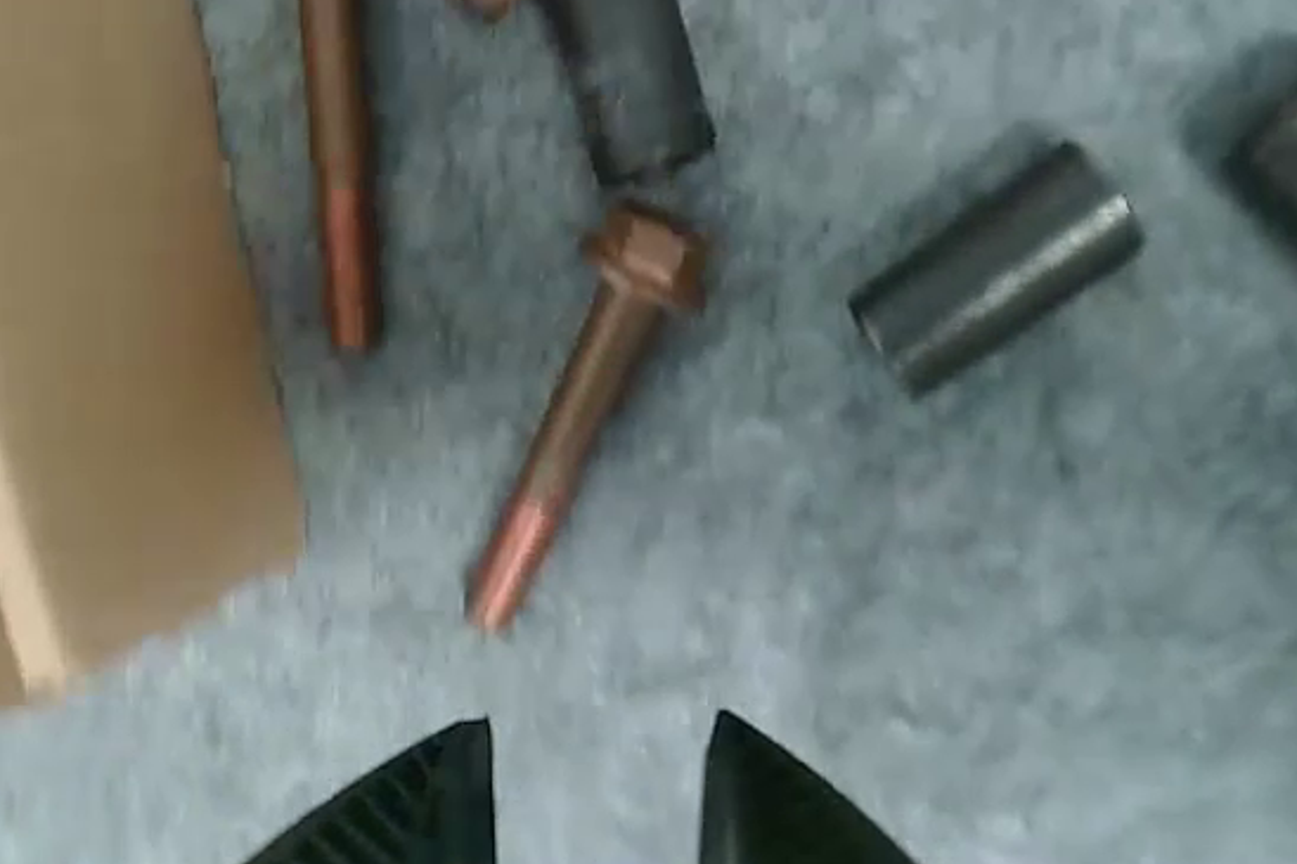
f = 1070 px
Work out how far the copper bolt seen at (573, 422) is from the camera's viewpoint.
A) 262 millimeters
B) 168 millimeters
B) 168 millimeters

Tell me the distance between the camera and the grey bench seen at (936, 699).
A) 17 millimeters
B) 37 millimeters
C) 175 millimeters
D) 80 millimeters
C) 175 millimeters

Can you estimate how wide the loose sleeve seen at (999, 259) actually is, in mm?
18 millimeters

